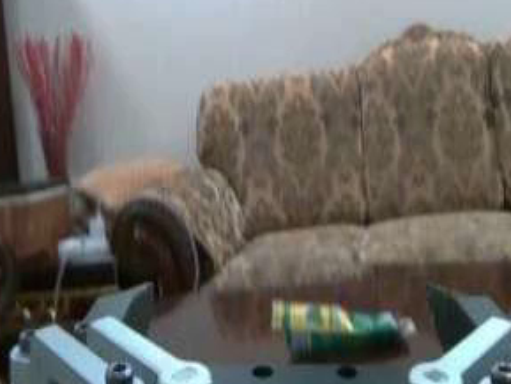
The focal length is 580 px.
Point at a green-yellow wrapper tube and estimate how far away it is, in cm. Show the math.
Position in the image: (317, 328)
Endpoints: (272, 327), (403, 338)
Size in the image = √((403 − 272)² + (338 − 327)²) = 131 px
True size ≈ 23.5 cm
Depth = focal length × true size ÷ size in the image = 580 × 23.5 ÷ 131 = 104.0 cm
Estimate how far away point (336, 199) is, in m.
2.392
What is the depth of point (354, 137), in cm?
243.3
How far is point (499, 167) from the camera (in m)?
2.259
